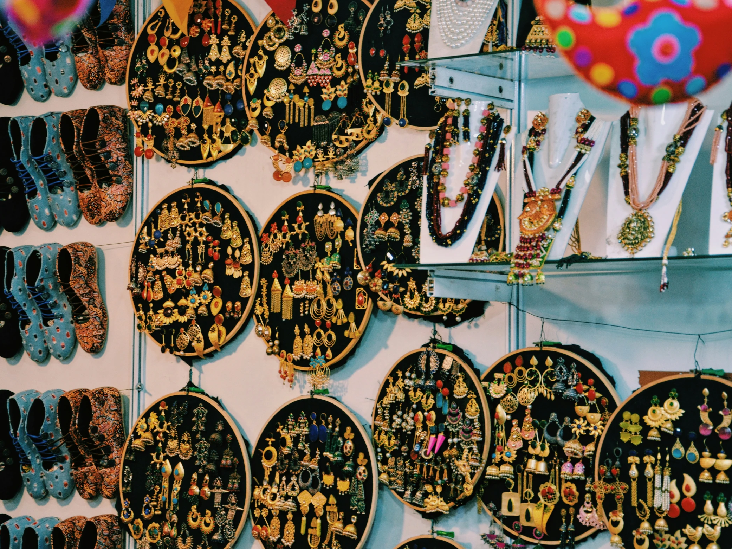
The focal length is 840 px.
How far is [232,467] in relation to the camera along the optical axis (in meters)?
2.58

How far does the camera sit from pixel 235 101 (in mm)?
2676

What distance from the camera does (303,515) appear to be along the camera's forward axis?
2427 millimetres

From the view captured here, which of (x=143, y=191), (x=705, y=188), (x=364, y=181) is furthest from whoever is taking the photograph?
(x=143, y=191)

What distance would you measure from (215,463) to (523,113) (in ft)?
4.62

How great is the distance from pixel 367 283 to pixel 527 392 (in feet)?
1.80

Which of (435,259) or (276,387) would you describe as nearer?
(435,259)

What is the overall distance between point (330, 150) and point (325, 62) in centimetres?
26

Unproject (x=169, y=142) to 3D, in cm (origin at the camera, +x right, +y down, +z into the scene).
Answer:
(-65, -44, 280)

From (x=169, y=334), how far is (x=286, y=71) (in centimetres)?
93

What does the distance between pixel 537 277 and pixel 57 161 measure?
6.48 feet

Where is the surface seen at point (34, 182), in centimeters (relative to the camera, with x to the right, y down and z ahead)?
(-122, -34, 309)

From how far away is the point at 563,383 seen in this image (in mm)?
2034

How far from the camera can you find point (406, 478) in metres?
2.25

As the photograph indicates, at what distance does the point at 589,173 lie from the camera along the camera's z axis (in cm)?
183

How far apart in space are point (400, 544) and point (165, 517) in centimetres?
84

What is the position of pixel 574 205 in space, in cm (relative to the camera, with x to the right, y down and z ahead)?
(45, -15, 183)

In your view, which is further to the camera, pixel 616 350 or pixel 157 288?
pixel 157 288

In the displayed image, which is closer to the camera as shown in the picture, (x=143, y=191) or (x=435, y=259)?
(x=435, y=259)

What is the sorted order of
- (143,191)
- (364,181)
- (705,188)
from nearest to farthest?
1. (705,188)
2. (364,181)
3. (143,191)

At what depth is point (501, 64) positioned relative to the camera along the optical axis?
1988 millimetres

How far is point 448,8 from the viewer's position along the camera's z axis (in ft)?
6.62

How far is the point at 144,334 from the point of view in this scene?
9.43ft
